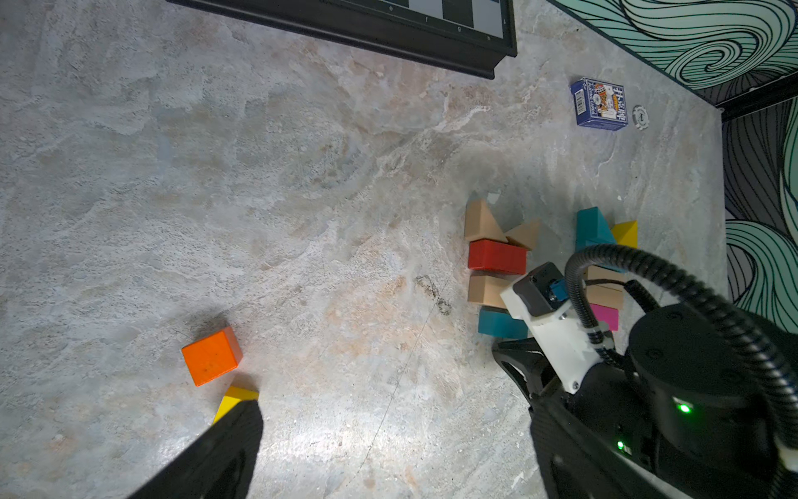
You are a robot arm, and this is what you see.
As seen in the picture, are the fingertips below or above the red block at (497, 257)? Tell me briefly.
The fingertips appear below the red block at (497, 257) in the picture.
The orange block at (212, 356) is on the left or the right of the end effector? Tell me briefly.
The answer is left.
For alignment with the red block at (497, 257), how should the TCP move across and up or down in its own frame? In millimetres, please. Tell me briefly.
The gripper should go 114 millimetres right and 54 millimetres down.
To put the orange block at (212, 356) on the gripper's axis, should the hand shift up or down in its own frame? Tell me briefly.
The gripper should go down.
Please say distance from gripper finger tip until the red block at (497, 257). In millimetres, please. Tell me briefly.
246 millimetres in a straight line.
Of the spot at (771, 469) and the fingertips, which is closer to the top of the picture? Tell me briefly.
The fingertips are nearer the top of the picture than the spot at (771, 469).
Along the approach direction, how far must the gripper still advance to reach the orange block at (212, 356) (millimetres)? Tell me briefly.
Around 92 millimetres to go.
